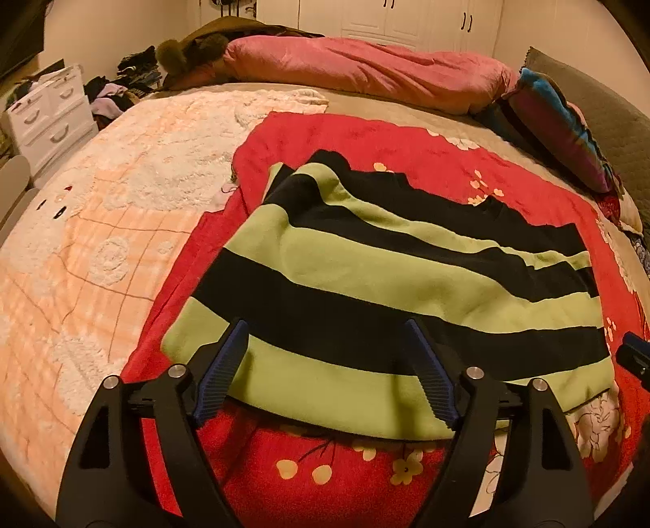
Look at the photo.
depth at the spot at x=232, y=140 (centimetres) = 34.5
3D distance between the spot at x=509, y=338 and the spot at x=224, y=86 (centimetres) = 91.5
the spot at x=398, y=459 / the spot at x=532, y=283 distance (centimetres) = 20.3
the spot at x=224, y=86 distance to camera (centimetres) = 62.6
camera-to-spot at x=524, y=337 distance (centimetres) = 14.5
